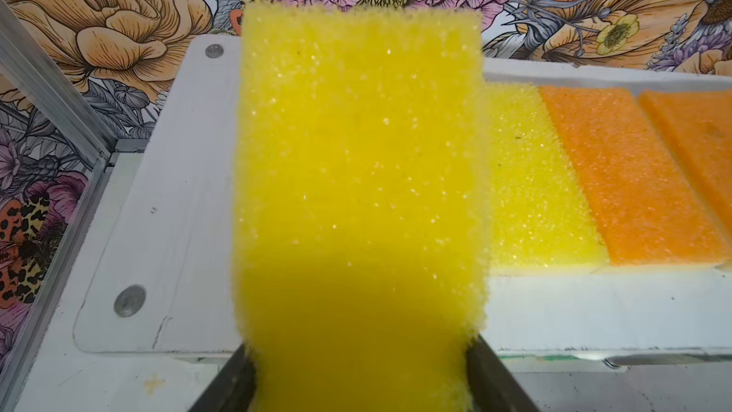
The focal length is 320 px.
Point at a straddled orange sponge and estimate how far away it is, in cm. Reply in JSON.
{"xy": [656, 226], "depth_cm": 17.1}
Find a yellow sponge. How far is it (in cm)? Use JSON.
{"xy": [545, 232], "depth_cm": 16.0}
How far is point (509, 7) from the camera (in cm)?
44.7
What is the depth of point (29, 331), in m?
0.445
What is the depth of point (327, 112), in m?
0.080
